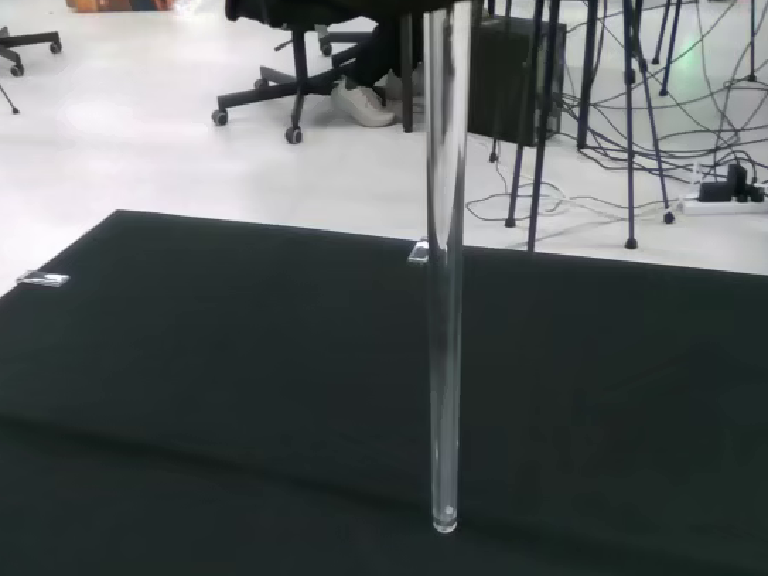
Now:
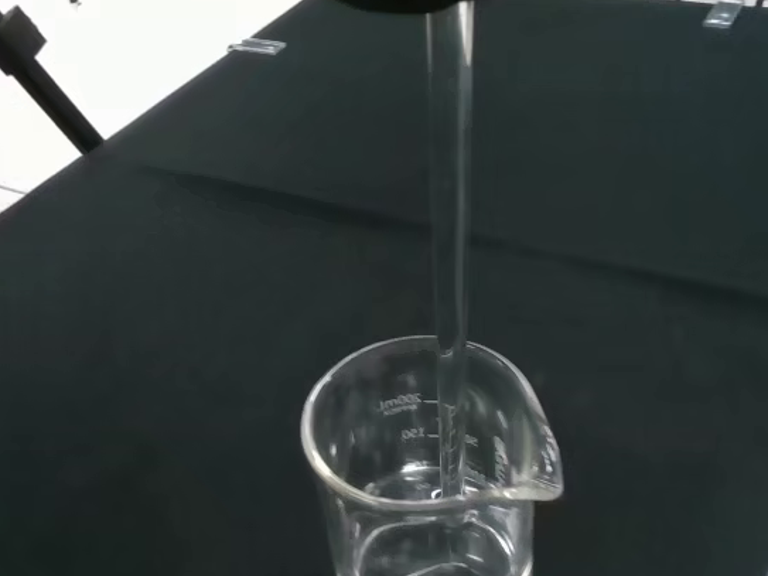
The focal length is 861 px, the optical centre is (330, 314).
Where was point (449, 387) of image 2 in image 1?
out of view
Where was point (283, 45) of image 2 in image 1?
[67, 278]
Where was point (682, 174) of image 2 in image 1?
[377, 397]
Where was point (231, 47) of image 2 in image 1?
[19, 279]
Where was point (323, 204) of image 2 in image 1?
[89, 435]
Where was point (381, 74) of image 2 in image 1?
[150, 306]
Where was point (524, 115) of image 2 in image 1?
[263, 344]
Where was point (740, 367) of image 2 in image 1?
[400, 564]
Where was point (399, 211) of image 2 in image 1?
[154, 439]
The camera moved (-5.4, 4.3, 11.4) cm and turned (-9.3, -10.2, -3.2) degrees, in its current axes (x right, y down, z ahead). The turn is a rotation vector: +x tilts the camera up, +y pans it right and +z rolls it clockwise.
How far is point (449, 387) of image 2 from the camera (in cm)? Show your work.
Same point in image 1: out of view, so can't triangulate
Estimated depth: about 27.4 cm
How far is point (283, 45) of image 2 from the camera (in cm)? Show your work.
Same point in image 1: (67, 278)
Lens distortion: small
With the camera's turn undone = (67, 278) rotated by (9.3, 10.2, 3.2) degrees = (230, 129)
Shift in y = 129 - 45 = 84 px
Pixels from centre = 129 - 314 = -185 px
Depth = (focal length * move down - pixels from centre * move ahead) / shift = (861 * 4.3 - (-185) * 11.4) / 84 = (3702.3 - (-2109)) / 84 = 5811.3 / 84 = 69.2 cm
